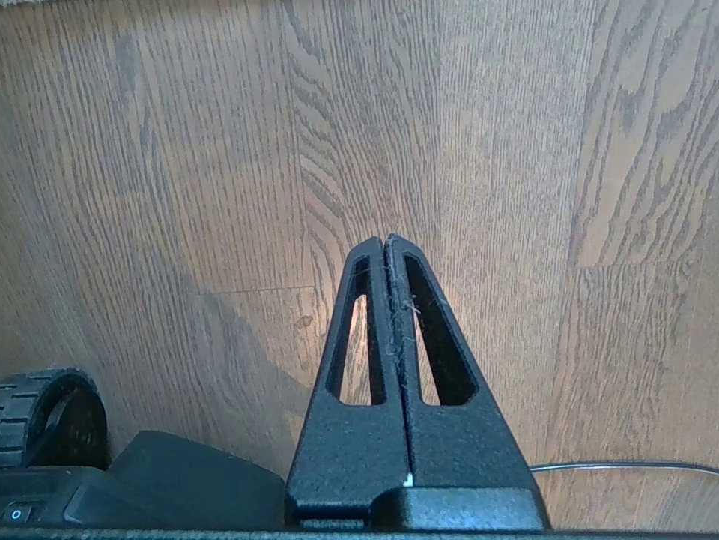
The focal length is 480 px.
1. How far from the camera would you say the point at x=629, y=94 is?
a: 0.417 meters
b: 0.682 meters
a
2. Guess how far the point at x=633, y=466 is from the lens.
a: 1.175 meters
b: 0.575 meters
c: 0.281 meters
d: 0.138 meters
b
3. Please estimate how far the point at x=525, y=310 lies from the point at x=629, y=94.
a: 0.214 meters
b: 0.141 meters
a
